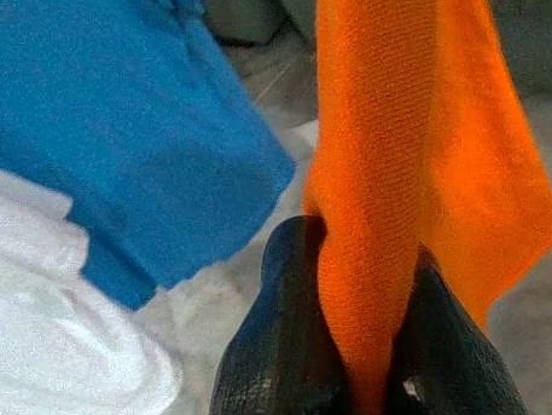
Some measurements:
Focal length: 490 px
The camera's distance to the point at (365, 385) comes out to 6 cm.
Between the point at (410, 316) and the point at (40, 258), the distance is 60 cm.
In camera coordinates, the point at (393, 362) has a depth of 6 cm.
Of the point at (379, 298) and the point at (28, 387), the one nearer the lens is the point at (379, 298).
From where the picture was taken, the point at (362, 42) is about 6 cm away.
